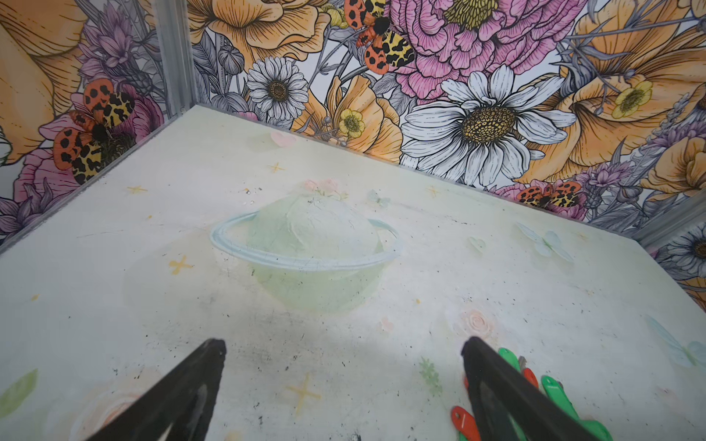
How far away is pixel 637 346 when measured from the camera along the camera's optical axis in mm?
386

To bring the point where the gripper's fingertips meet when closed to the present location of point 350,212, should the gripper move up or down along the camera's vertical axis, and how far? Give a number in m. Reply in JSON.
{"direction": "up", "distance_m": 0.050}

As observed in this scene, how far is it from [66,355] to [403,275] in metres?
0.352

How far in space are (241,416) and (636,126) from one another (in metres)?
0.810

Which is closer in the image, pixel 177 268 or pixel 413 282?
pixel 177 268

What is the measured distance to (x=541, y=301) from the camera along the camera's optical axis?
396mm

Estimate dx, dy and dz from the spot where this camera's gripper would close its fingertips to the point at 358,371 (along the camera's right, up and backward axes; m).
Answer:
(0.016, -0.103, -0.162)

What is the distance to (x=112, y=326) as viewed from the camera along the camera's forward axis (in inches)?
8.87

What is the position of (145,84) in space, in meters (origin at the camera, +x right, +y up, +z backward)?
(-0.352, 0.211, -0.440)

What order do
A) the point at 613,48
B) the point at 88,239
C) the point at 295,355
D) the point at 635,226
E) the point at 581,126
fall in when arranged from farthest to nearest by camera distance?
the point at 635,226 → the point at 581,126 → the point at 613,48 → the point at 88,239 → the point at 295,355

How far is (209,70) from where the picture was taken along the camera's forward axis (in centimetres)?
51.3

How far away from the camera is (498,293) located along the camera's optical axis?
383 mm

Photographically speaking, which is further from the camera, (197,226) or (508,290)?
(508,290)

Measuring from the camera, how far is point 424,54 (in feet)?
1.509

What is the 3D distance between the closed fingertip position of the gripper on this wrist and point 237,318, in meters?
0.205

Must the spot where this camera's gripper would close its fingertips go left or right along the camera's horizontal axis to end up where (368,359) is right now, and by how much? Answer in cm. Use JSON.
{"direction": "right", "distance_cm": 2.7}

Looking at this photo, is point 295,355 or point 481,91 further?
point 481,91

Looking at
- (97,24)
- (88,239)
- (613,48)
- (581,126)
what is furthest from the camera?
(581,126)

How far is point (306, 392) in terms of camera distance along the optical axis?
9.15 inches

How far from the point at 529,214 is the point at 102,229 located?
76.5cm

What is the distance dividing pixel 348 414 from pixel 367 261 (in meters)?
0.170

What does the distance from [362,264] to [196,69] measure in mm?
504

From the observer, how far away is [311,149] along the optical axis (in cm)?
51.6

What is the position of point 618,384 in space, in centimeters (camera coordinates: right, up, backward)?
(36.5, -21.5, -33.0)

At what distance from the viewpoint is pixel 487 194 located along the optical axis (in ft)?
1.924

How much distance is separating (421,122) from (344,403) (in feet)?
1.624

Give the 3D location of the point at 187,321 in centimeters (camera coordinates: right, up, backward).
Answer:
(-15.4, -10.1, -24.5)
